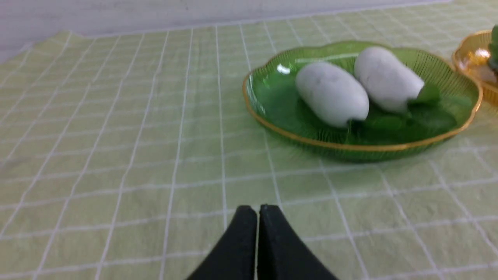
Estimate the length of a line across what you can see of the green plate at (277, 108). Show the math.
Real size ≈ 23.0 cm
Edge pixels: (243, 94), (478, 109)
Size in the image = √((478 - 243)² + (109 - 94)²) = 235 px
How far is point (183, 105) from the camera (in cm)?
45.9
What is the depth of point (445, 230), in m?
0.270
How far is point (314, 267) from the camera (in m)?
0.078
